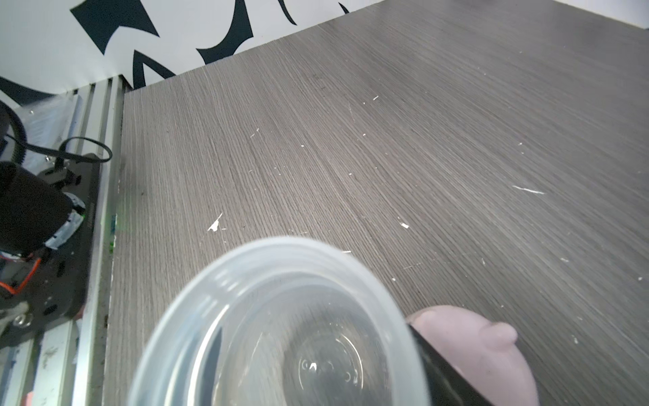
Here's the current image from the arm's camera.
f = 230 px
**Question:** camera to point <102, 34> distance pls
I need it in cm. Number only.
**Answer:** 37.9

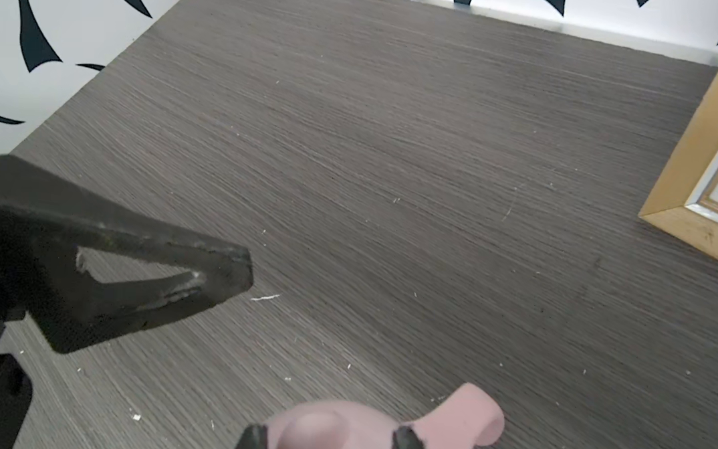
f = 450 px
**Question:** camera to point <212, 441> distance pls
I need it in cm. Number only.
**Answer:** 29.6

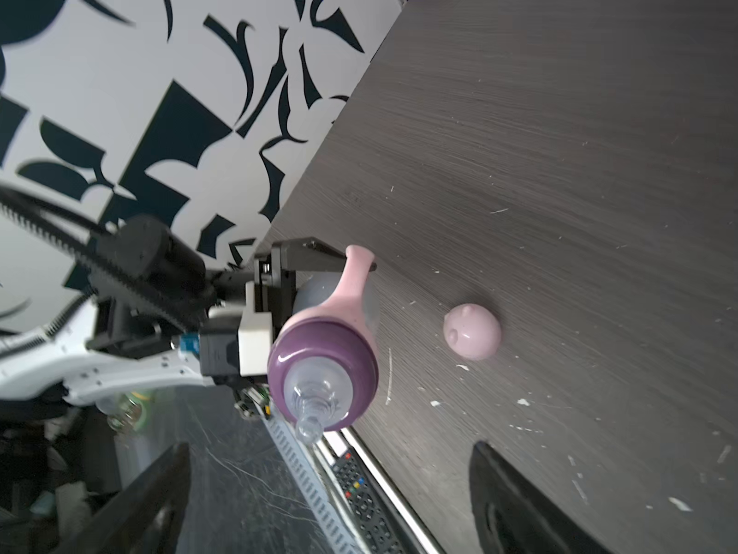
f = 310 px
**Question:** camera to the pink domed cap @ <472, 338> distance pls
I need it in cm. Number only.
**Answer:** 39.6

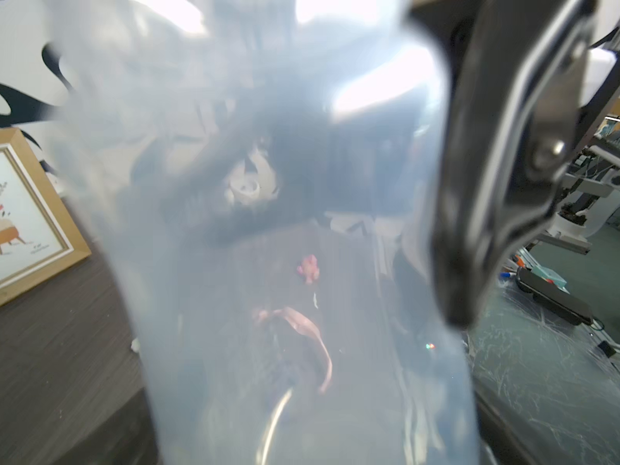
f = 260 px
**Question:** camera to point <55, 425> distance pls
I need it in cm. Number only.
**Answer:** 27.3

